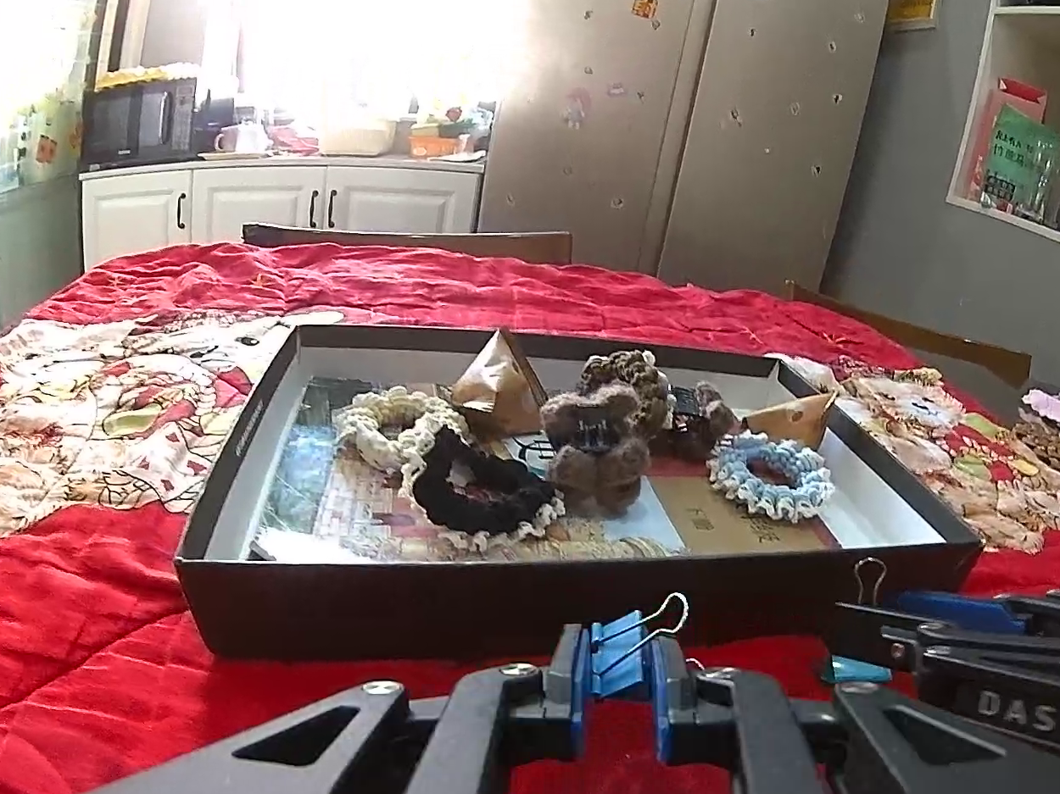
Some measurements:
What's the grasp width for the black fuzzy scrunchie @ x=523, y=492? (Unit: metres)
0.048
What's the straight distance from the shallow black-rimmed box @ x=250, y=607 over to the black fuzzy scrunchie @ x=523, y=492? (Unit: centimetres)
12.0
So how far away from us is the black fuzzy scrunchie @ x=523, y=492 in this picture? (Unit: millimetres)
255
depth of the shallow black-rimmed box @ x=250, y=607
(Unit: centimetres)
16.8
